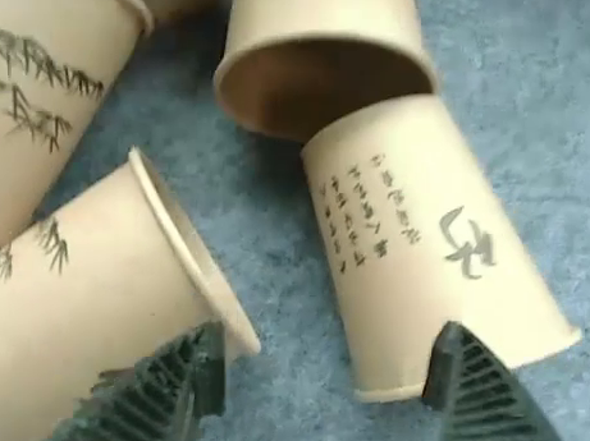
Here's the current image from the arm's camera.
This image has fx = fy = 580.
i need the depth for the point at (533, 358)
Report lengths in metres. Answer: The camera is 0.159 metres from the point at (533, 358).
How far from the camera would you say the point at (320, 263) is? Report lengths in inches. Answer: Depth: 9.0 inches.
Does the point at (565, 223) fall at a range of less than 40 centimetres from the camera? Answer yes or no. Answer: Yes
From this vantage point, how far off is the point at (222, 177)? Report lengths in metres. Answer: Roughly 0.227 metres from the viewpoint.
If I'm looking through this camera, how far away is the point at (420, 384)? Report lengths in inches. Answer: I'd estimate 6.4 inches.
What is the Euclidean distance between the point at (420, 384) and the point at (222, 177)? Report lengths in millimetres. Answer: It comes to 110 millimetres.
